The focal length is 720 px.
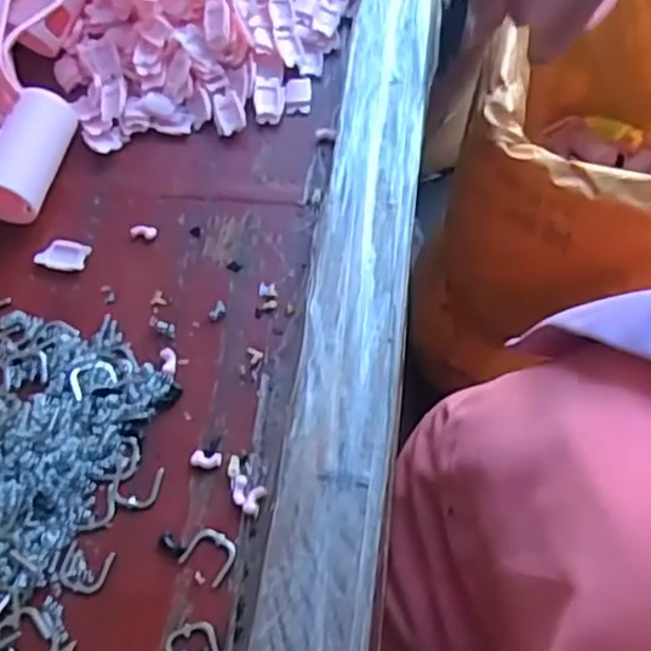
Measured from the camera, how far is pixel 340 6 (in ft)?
1.325

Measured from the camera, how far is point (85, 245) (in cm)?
34.6

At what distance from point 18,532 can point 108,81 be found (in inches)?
9.28

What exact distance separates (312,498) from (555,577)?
9.8cm

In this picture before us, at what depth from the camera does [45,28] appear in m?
0.387

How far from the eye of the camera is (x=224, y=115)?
0.375 meters

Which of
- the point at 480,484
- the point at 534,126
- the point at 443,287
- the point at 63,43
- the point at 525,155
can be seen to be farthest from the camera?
the point at 534,126

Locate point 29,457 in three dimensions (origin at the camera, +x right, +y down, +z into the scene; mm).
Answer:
(-119, 53, 292)

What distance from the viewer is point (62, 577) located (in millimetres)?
274

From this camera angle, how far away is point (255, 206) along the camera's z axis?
14.00 inches

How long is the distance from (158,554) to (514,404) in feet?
0.587

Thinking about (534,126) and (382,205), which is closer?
(382,205)

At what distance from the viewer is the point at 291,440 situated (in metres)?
0.280

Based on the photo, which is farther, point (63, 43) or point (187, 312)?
point (63, 43)

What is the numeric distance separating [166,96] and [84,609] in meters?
0.252

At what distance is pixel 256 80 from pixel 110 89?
0.255 feet

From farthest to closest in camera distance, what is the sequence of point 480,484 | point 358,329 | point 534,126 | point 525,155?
point 534,126 → point 525,155 → point 480,484 → point 358,329

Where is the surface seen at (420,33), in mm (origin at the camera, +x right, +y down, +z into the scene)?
(50, -156, 383)

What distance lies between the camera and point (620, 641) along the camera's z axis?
0.245m

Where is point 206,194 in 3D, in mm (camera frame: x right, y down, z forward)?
(-59, -65, 360)

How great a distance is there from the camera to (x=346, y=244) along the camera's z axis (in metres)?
0.321

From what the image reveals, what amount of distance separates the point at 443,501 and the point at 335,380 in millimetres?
121

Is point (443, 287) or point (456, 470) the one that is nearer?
point (456, 470)
